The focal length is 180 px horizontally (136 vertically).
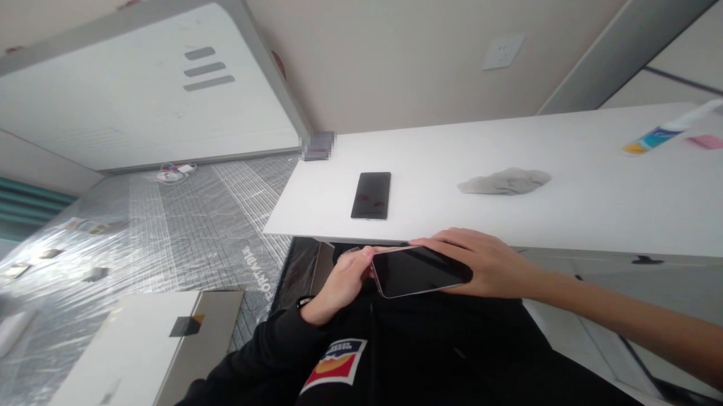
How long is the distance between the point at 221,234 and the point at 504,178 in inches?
33.32

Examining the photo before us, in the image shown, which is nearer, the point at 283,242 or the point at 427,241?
the point at 427,241

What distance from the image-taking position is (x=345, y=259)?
245mm

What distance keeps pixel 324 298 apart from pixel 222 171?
3.360 feet

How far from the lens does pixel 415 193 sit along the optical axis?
389 millimetres

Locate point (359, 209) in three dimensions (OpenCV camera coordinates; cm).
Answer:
(-0.6, 1.8, 37.0)

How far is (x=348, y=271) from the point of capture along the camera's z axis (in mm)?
225

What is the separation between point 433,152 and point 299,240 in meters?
0.499

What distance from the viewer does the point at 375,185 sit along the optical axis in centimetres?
39.1

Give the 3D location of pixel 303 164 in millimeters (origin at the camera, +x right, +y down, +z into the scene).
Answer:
(-170, -147, 519)

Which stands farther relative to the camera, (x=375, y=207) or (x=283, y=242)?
(x=283, y=242)

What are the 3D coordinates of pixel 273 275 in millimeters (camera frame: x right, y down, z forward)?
(-246, 268, 480)

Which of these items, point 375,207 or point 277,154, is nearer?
point 375,207

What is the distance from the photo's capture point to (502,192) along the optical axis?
350mm

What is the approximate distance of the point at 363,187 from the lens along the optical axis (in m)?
0.399

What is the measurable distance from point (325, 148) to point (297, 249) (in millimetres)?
418

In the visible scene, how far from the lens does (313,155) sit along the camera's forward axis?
1.732 ft

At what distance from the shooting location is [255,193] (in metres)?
0.733

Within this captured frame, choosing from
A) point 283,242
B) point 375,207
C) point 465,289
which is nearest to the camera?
point 465,289

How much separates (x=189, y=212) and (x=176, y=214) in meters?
0.063

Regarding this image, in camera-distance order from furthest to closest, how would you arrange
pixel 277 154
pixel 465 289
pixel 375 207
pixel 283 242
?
pixel 277 154 > pixel 283 242 > pixel 375 207 > pixel 465 289

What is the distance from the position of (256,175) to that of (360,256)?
796mm

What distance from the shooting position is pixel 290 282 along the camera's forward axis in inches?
20.24
